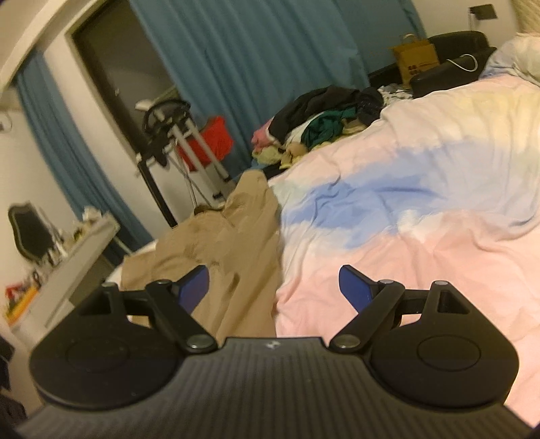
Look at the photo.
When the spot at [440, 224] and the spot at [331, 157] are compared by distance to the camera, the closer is the spot at [440, 224].
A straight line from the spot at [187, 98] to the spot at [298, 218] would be 1.267 metres long.
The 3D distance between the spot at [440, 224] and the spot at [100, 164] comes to 2.141 metres.
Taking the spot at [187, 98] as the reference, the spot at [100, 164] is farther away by 0.294 metres.
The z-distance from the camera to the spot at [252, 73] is 1.392 metres.
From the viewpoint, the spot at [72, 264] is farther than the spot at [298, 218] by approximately 0.646 metres.
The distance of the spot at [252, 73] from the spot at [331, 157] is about 1.145 metres.
